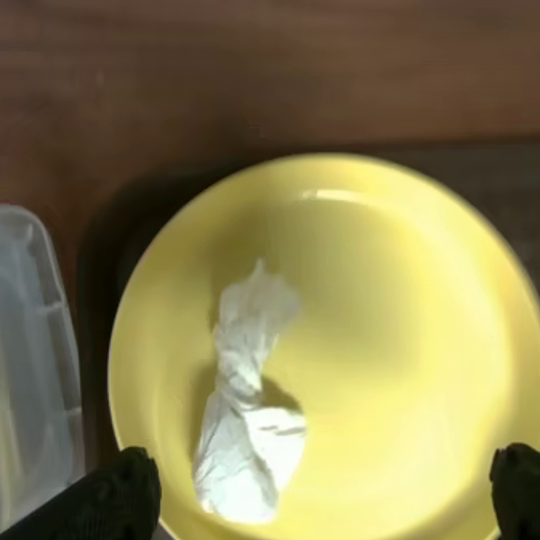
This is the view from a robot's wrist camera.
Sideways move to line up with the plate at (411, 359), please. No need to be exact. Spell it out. Four centimetres right
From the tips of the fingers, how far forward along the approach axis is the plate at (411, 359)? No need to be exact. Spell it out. Thirteen centimetres
